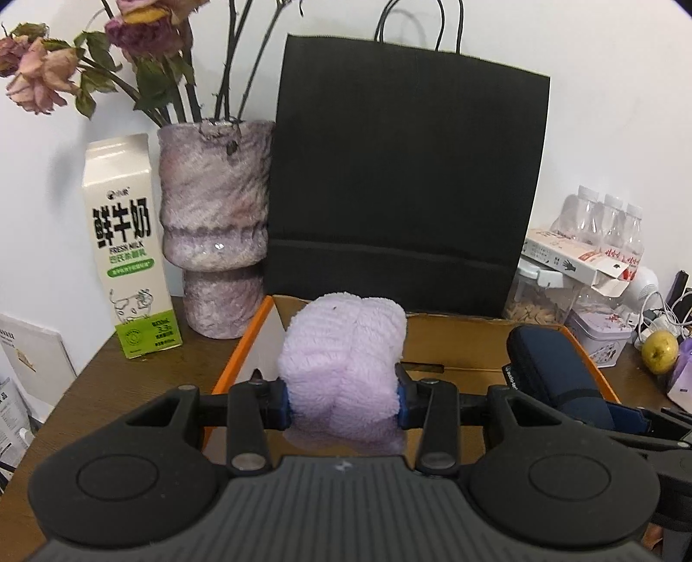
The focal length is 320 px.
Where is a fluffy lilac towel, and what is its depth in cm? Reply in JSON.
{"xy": [342, 359], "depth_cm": 11.5}
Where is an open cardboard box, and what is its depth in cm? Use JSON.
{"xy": [454, 342], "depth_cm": 32.2}
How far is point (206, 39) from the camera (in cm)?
29.2
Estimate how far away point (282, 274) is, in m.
0.315
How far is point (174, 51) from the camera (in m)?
0.171
